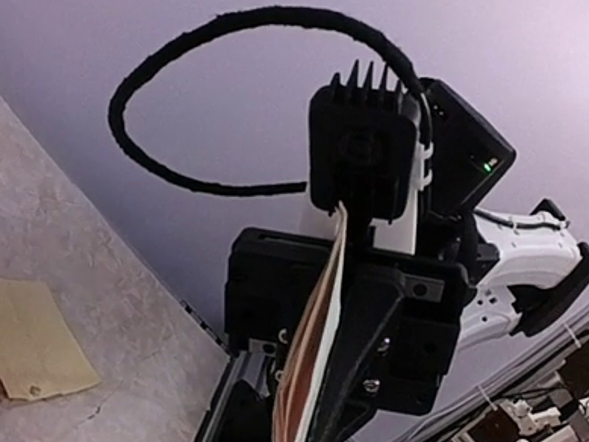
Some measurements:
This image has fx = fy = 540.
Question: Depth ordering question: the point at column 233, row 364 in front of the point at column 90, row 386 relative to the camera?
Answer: no

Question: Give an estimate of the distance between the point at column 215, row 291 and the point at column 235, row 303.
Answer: approx. 51.5 cm

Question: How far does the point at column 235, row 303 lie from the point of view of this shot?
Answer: approx. 21.5 cm

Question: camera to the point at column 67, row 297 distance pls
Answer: approx. 48.0 cm

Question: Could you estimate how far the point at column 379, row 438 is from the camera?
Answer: approx. 75.6 cm

